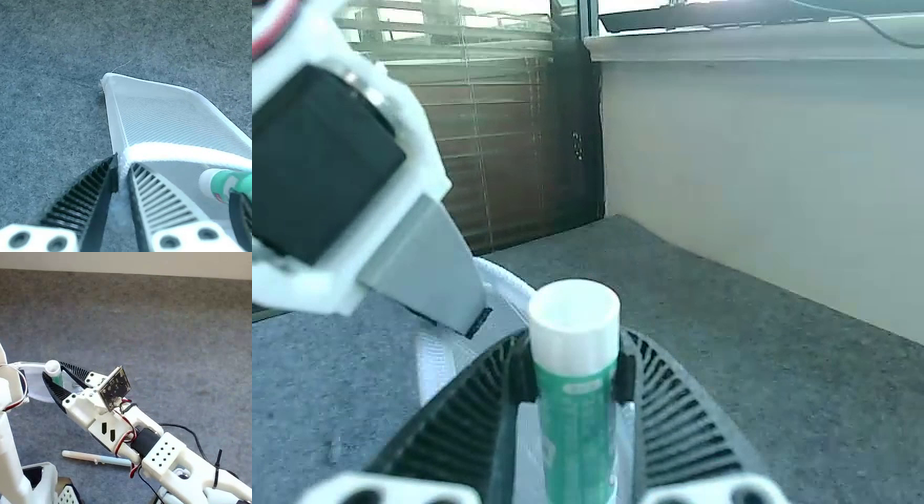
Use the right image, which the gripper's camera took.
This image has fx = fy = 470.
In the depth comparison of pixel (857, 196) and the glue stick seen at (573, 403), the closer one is the glue stick seen at (573, 403).
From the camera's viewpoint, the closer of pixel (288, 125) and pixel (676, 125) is pixel (288, 125).
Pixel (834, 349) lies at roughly 0.524 m from the camera.
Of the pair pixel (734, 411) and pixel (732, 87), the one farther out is pixel (732, 87).
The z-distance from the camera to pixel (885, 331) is 0.549 m.
